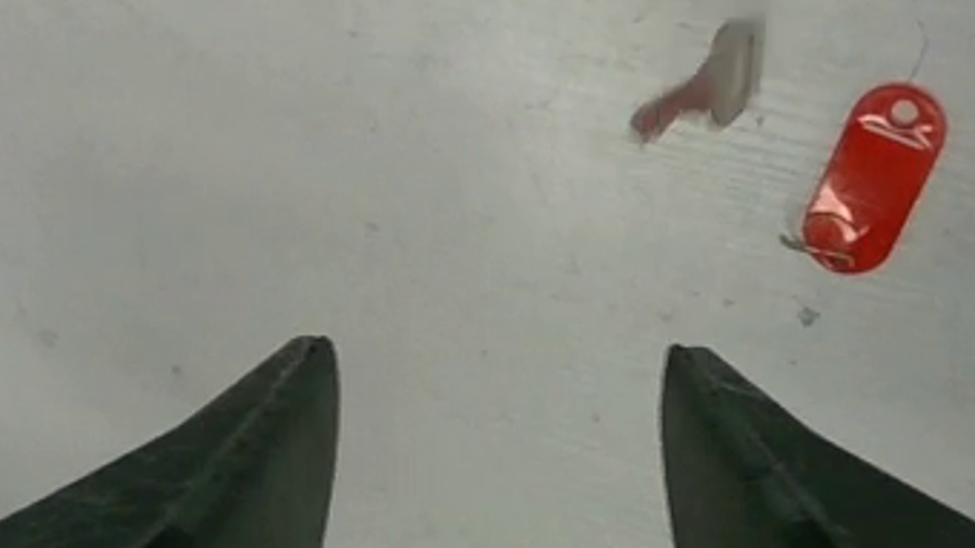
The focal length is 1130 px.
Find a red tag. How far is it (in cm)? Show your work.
Location: (890, 139)
Edges: (832, 269), (916, 87)
Size in pixels = √((916 − 832)² + (269 − 87)²) = 200 px
Real size ≈ 4.9 cm
Distance = focal length × real size ÷ size in pixels = 1130 × 4.9 ÷ 200 = 27.7 cm
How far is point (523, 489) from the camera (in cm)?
33.9
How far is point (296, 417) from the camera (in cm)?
11.9
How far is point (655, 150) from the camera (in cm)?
28.6
